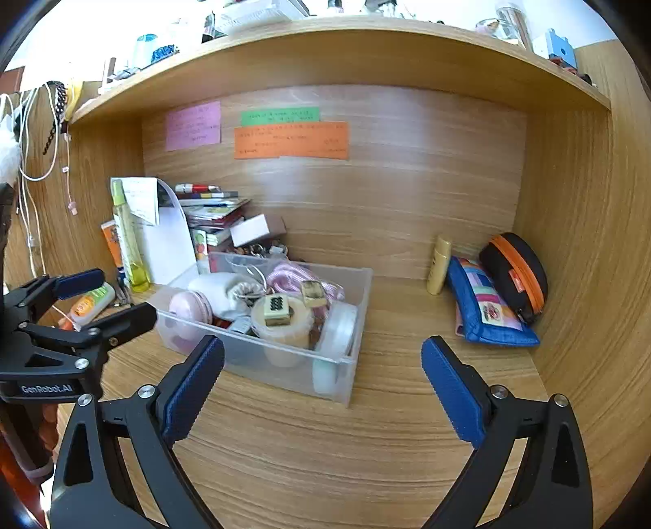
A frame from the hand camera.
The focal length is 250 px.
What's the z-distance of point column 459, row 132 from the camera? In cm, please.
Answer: 32.2
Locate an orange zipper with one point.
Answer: column 526, row 268
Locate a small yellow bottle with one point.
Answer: column 438, row 265
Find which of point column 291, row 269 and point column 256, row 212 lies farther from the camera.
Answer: point column 256, row 212
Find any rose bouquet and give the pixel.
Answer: No rose bouquet visible.
